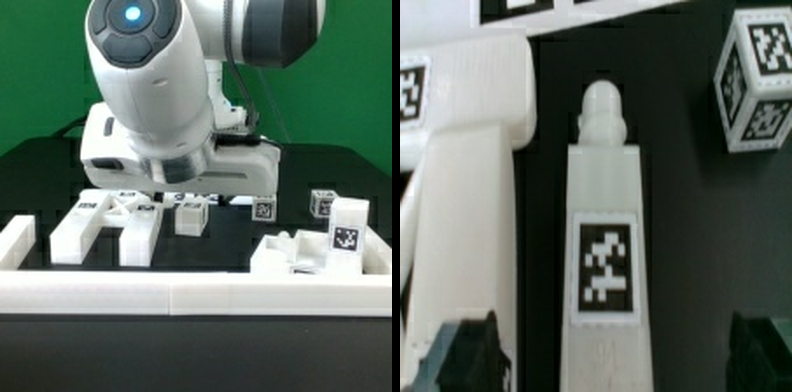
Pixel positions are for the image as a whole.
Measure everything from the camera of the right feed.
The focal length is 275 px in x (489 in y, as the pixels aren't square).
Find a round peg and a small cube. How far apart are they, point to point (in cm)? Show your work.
Round peg: at (604, 109), depth ≈ 12.8 cm
Small cube: at (759, 79), depth ≈ 13.0 cm
Offset across the image ≈ 7.4 cm
Depth offset = 13.0 − 12.8 = 0.2 cm
Distance = √(offset across the image² + depth offset²) = √(7.4² + 0.2²) = 7.4 cm
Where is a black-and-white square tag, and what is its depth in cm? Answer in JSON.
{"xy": [607, 266], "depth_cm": 10.1}
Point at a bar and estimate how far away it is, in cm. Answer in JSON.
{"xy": [607, 210], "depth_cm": 10.8}
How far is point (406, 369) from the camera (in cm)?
9.1
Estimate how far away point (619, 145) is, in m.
0.116
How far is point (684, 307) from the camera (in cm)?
13.0
